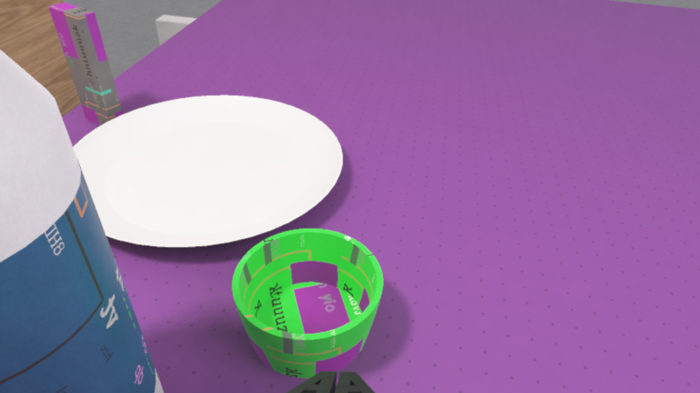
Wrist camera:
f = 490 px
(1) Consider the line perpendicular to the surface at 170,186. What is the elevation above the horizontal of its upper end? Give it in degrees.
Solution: Roughly 90 degrees.
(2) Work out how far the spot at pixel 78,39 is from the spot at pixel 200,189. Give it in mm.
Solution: Roughly 106 millimetres.
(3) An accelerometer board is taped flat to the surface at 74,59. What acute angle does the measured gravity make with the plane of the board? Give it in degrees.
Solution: Roughly 0 degrees.
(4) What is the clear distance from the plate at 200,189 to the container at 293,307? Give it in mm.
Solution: Roughly 21 millimetres.
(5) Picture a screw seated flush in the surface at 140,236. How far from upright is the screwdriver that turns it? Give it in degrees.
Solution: Roughly 28 degrees.
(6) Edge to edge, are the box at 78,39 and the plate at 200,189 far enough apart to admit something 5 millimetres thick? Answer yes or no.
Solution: Yes.
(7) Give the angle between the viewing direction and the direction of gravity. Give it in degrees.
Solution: Roughly 53 degrees.
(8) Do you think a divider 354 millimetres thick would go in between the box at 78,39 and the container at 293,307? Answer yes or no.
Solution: No.
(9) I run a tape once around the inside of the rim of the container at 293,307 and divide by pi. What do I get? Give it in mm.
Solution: Roughly 48 millimetres.
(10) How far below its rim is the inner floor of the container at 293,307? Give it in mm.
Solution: Roughly 25 millimetres.
